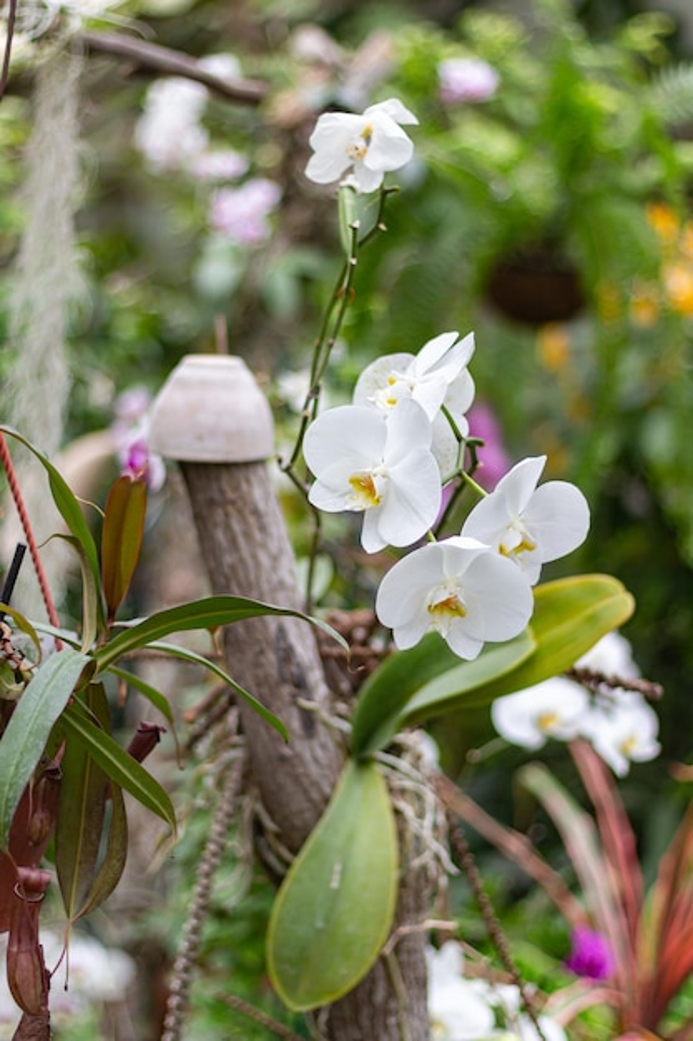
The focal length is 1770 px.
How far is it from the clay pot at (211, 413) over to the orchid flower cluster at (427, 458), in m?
0.252 m
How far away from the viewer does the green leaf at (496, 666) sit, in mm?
1125 mm
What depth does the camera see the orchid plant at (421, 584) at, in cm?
92.8 cm
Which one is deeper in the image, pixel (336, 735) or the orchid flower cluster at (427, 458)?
Pixel (336, 735)
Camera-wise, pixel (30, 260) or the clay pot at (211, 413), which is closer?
The clay pot at (211, 413)
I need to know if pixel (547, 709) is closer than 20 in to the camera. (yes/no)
No
